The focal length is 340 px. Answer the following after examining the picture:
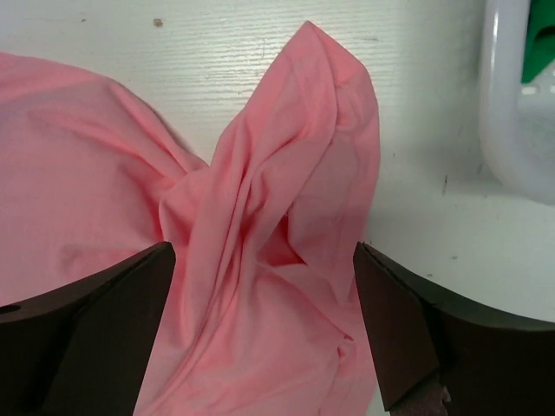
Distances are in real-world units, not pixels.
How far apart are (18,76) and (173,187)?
5.66 inches

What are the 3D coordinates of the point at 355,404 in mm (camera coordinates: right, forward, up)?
(68, 295, -168)

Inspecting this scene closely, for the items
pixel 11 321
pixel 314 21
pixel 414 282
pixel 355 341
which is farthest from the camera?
pixel 355 341

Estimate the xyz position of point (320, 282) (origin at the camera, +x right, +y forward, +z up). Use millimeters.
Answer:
(33, 262, -54)

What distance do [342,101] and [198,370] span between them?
256 mm

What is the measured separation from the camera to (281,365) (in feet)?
0.964

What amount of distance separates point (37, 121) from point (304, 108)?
208 millimetres

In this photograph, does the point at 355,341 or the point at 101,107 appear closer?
the point at 101,107

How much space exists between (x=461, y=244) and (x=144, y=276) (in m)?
0.222

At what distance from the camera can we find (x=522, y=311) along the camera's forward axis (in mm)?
254

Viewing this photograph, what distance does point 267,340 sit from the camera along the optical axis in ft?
0.945

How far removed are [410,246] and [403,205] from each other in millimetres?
32

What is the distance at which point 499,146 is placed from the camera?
5.16 inches

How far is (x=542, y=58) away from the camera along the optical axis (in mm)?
197

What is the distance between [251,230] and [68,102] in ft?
0.553

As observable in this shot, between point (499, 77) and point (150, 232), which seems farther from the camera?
point (150, 232)

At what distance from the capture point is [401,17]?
0.213 m

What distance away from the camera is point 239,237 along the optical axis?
0.255m

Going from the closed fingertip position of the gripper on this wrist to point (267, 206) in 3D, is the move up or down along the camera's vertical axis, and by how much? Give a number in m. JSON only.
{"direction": "up", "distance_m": 0.021}

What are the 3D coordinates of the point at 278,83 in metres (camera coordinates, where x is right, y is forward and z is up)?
(0.001, 0.227, 0.087)

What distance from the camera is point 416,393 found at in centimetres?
8.6

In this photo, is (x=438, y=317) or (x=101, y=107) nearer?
(x=438, y=317)

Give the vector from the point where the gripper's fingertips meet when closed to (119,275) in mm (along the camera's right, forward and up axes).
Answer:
(-42, -47, -2)

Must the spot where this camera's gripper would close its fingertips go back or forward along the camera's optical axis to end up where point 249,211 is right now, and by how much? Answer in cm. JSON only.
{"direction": "forward", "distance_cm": 9.8}

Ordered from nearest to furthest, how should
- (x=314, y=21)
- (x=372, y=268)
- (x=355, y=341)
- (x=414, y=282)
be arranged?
(x=414, y=282) < (x=372, y=268) < (x=314, y=21) < (x=355, y=341)

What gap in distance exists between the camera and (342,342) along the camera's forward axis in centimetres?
28.0

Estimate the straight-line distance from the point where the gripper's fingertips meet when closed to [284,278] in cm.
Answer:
12.2
